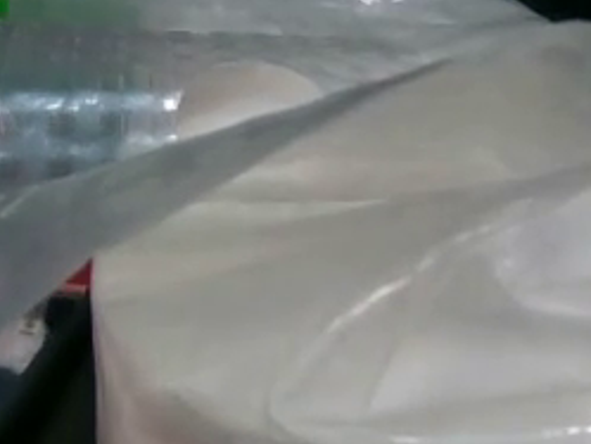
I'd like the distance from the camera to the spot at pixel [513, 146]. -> 8.6 centimeters
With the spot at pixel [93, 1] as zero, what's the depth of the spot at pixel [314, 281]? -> -5.6 centimeters
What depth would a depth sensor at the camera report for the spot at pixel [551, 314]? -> 7.4 centimeters
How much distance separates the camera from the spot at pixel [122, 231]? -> 8.4 centimeters
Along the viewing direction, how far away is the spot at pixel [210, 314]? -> 7.6 centimeters
